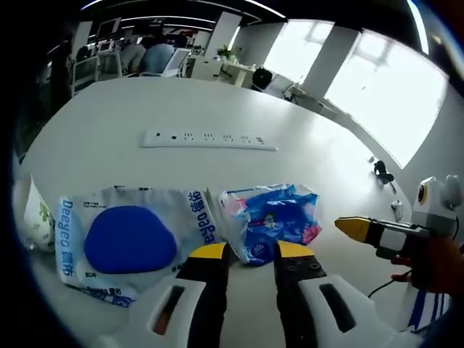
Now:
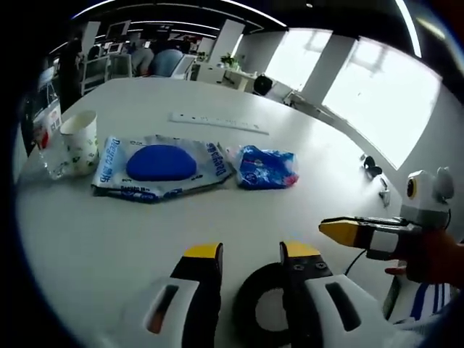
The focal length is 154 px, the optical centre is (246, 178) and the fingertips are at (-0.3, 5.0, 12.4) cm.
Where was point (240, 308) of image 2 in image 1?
out of view
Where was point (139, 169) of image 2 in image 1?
[100, 256]
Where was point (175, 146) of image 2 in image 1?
[142, 207]
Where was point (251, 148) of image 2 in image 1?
[258, 201]
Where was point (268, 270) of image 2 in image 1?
out of view
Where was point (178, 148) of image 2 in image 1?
[147, 210]
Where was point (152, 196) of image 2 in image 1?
[127, 301]
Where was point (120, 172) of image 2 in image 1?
[81, 260]
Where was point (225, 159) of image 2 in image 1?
[220, 226]
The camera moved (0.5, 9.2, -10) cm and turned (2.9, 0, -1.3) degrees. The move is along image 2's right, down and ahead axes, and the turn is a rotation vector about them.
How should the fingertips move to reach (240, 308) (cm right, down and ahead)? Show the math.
Match in image 1: out of view, so can't triangulate
Estimated depth ≈ 11.6 cm
Right of the camera ≈ -0.6 cm
Down from the camera ≈ 13.3 cm
From the fingertips = (right, down, depth) - fingertips = (-0.6, 13.3, 11.6) - (-0.3, 5.0, 12.4) = (-0.3, 8.3, -0.8) cm
Between the fingers? no
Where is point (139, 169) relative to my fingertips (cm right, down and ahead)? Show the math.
Match in image 1: (100, 256)
Lens distortion: too large to triangulate
Estimated depth ≈ 17.9 cm
Right of the camera ≈ -15.1 cm
Down from the camera ≈ -1.3 cm
From the fingertips = (right, down, depth) - fingertips = (-15.1, -1.3, 17.9) - (-0.3, 5.0, 12.4) = (-14.8, -6.3, 5.5) cm
Between the fingers? no
